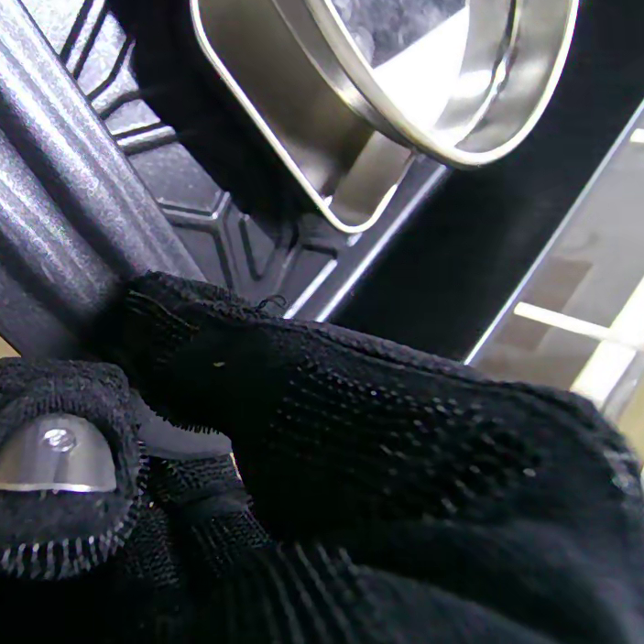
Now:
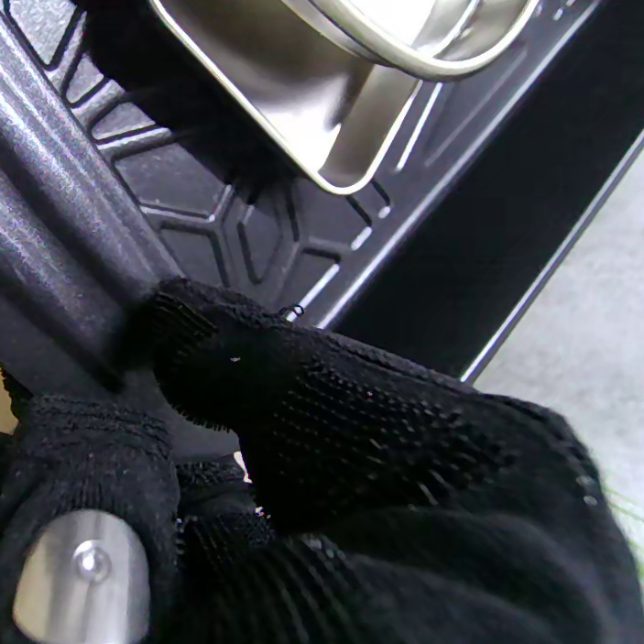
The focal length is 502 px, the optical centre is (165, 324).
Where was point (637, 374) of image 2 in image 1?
out of view
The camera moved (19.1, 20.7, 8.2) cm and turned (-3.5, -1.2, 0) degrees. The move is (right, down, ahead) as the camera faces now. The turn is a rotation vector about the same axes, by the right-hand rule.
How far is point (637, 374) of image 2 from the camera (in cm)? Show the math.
Match in image 1: out of view, so can't triangulate
Depth by eye ≈ 19.8 cm
